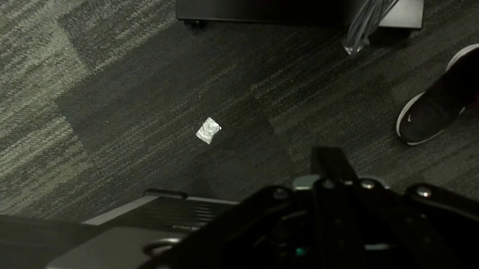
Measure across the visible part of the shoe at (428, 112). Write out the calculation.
Physical size ≈ 11.5 cm
Edges: (416, 95), (442, 131)
Size in pixels = √((442 − 416)² + (131 − 95)²) = 44 px
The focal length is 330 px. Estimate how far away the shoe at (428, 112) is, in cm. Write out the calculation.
Distance from the camera = focal length × physical size / size in pixels = 330 × 11.5 / 44 = 86.2 cm
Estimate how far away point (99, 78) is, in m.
0.940
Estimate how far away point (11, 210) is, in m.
1.004
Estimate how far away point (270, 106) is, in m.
0.918
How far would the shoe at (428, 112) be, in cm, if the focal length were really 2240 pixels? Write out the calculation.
Distance from the camera = focal length × physical size / size in pixels = 2240 × 11.5 / 44 = 585.5 cm
